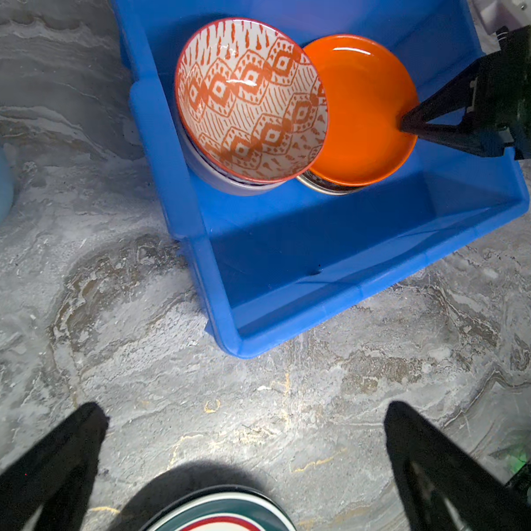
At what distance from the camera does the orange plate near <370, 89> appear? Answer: Roughly 32.6 centimetres from the viewpoint.
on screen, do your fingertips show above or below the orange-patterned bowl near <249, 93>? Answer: In the image, the fingertips are below the orange-patterned bowl near <249, 93>.
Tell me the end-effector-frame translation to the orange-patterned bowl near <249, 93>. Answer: Roughly 0.6 centimetres to the right, 8.4 centimetres up and 22.4 centimetres forward.
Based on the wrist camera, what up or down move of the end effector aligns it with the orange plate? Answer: 8.7 centimetres up in the tool frame.
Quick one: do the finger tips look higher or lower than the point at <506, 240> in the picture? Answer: The finger tips are lower in the picture.
